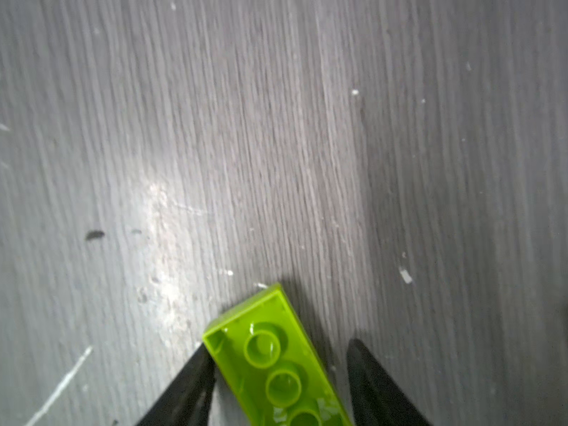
1. How far is the point at (311, 387) from where the picture was taken? Use inches. Tell me briefly.
3.5 inches from the camera.
2. How far is the point at (344, 42) from where the picture was taken? Use inches. Tell me briefly.
3.7 inches from the camera.
3. How far is the point at (437, 208) from where the picture was taken? Use inches. Tell me briefly.
3.9 inches from the camera.
4. How far is the point at (463, 342) from where the picture was taken? Use inches. Tell me briefly.
4.0 inches from the camera.
5. How far is the point at (52, 224) from where the picture was taken? Use inches. Tell me briefly.
3.7 inches from the camera.
6. How far is the point at (360, 361) from where the picture was taken? Use inches. Tell me briefly.
3.1 inches from the camera.
7. Work out how far the point at (234, 158) is from the camera's viewpoint. Use inches. Tell me briefly.
Looks like 3.7 inches.
